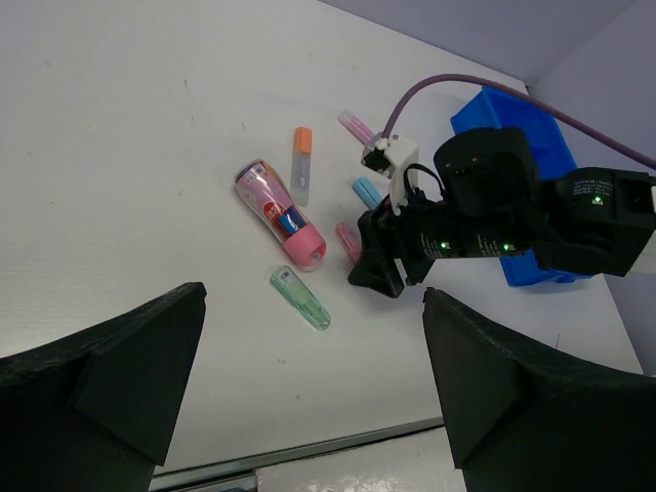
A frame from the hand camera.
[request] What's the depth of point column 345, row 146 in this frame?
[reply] 59.0 centimetres
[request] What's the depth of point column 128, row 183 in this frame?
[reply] 41.4 centimetres
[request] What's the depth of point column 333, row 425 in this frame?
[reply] 41.8 centimetres
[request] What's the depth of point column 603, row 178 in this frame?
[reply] 31.2 centimetres
